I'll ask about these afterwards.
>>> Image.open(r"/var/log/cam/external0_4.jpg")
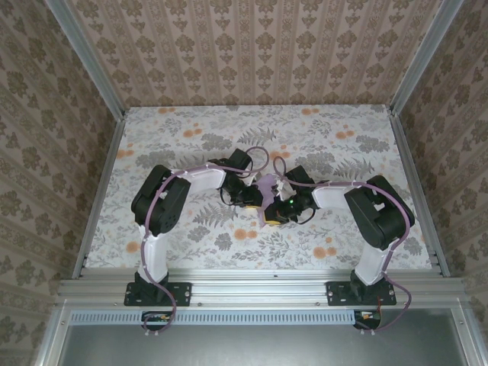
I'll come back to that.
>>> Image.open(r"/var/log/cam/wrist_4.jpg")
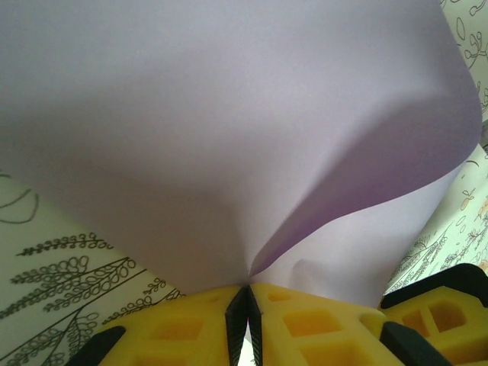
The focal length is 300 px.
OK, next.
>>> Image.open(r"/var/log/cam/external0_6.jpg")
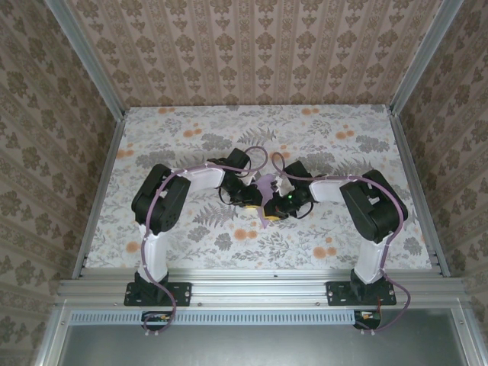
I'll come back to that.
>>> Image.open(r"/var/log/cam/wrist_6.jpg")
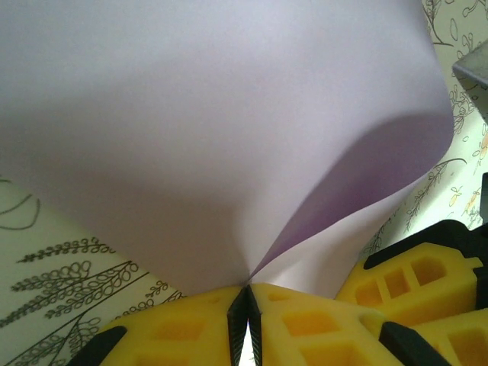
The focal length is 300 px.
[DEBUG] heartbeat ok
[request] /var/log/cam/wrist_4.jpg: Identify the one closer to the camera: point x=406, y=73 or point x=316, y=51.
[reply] Point x=316, y=51
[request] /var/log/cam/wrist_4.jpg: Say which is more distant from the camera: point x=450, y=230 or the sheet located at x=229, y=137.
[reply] Point x=450, y=230
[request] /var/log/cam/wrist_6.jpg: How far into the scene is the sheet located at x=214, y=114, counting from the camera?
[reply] 6.6 centimetres
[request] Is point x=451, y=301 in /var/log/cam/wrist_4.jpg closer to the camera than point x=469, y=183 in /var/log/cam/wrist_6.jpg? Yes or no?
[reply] Yes
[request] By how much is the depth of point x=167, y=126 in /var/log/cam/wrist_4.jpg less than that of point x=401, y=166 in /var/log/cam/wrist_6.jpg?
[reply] 6.3 centimetres
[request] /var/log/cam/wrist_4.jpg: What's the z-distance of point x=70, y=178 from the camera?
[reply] 5.5 centimetres
